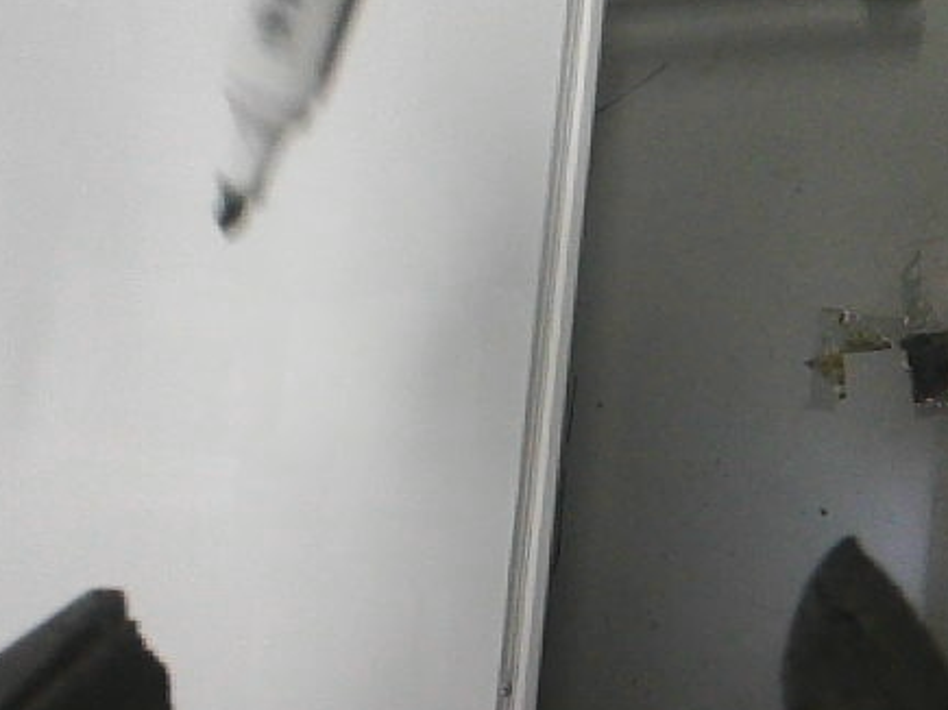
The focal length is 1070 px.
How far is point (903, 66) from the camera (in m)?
1.083
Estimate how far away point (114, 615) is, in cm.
9.8
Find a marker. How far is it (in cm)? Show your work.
Position in the image: (295, 18)
Edge pixels: (227, 69), (314, 99)
Apparent span = √((314 − 227)² + (99 − 69)²) = 92 px
Actual span ≈ 2.8 cm
Depth = focal length × actual span / apparent span = 1070 × 2.8 / 92 = 32.6 cm
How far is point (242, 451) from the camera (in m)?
0.319
